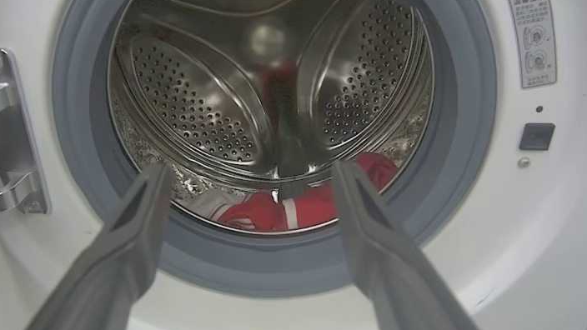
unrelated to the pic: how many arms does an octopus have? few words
Eight arms
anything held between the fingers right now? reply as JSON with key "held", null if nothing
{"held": null}
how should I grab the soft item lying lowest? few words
Pinch a fold and pull out slowly
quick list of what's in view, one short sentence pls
An open front-loading washing machine with a metal drum, red and whitish fabric inside, a metal hinge on the left, and two grey gripper fingers.
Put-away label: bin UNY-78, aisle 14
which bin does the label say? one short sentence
The label says bin UNY-78.
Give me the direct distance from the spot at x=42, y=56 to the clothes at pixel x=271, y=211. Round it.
about 33 centimeters
